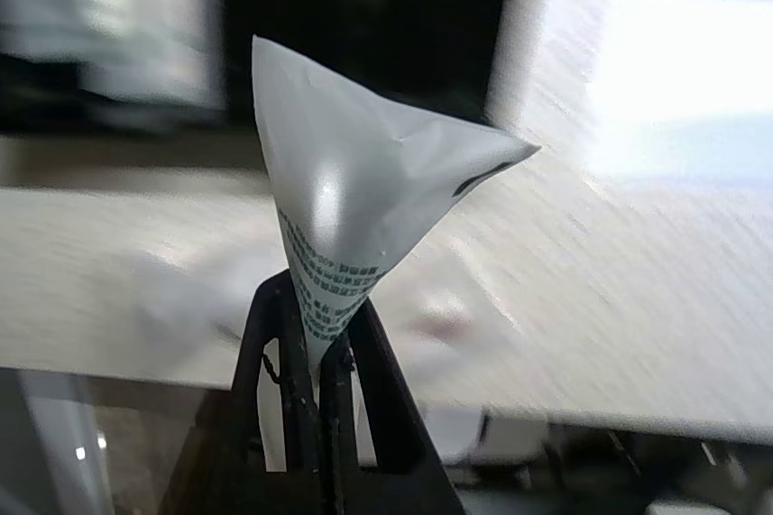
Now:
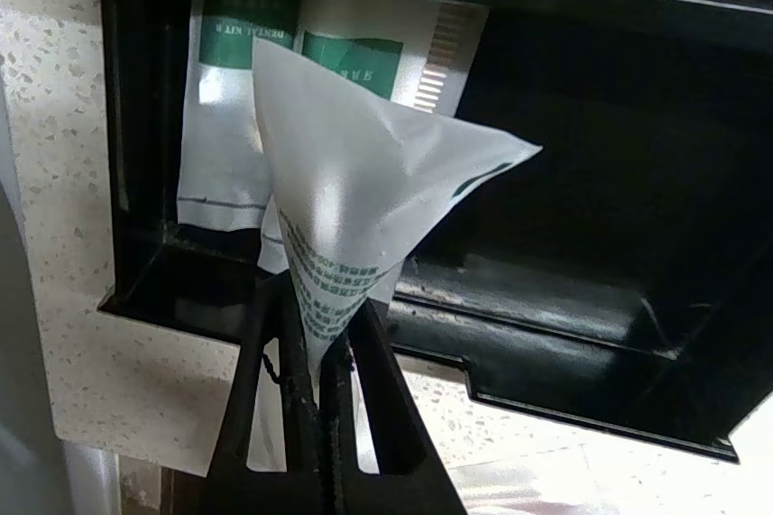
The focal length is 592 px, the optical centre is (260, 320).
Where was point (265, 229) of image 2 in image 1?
[82, 53]
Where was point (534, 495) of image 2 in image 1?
[418, 316]
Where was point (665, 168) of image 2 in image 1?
out of view
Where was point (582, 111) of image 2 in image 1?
out of view
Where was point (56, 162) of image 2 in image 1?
out of view
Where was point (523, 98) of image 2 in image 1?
out of view
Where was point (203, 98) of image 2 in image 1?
out of view
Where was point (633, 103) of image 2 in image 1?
out of view
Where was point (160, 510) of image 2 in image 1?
out of view
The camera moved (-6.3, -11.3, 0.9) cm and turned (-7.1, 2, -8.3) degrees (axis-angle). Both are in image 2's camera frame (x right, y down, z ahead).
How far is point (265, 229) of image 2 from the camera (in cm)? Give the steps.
Same point in image 1: (82, 53)
Lens distortion: small
Without the rotation = (82, 53) rotated by (7.1, -2, 8.3) degrees = (95, -71)
Disparity in y = -71 − 229 = -300 px
Pixels from centre = -71 − 320 = -391 px
Depth = (focal length × move down − pixels from centre × move ahead) ÷ disparity = (592 × (-11.3) − (-391) × 0.9) ÷ (-300) = (-6689.6 − (-351.9)) ÷ (-300) = -6337.7 ÷ (-300) = 21.1 cm
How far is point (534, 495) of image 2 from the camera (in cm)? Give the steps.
Same point in image 1: (418, 316)
Lens distortion: small
Without the rotation = (418, 316) rotated by (7.1, -2, 8.3) degrees = (401, 264)
Disparity in y = 264 − 495 = -231 px
Pixels from centre = 264 − 320 = -56 px
Depth = (focal length × move down − pixels from centre × move ahead) ÷ disparity = (592 × (-11.3) − (-56) × 0.9) ÷ (-231) = (-6689.6 − (-50.4)) ÷ (-231) = -6639.2 ÷ (-231) = 28.7 cm
